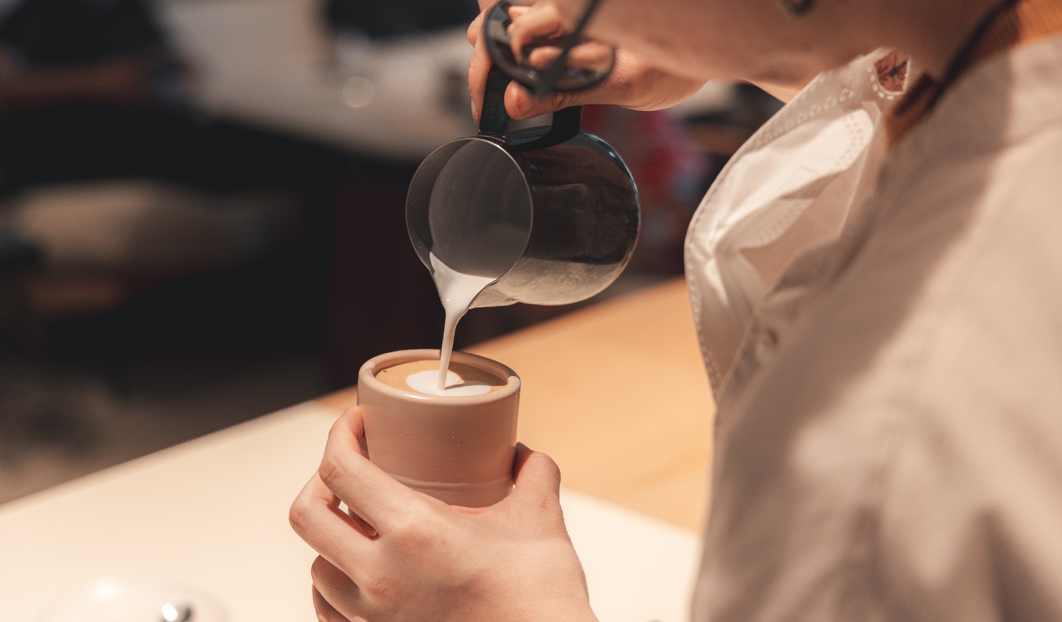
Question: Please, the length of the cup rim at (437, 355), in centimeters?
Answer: 8.1

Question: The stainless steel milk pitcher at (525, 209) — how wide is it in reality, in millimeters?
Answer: 100

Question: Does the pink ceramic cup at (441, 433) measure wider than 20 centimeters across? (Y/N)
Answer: N

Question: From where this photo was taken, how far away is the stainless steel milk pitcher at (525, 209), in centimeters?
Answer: 67.1

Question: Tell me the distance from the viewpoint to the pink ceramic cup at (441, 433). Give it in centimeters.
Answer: 64.3

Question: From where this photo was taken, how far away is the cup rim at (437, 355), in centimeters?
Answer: 71.2

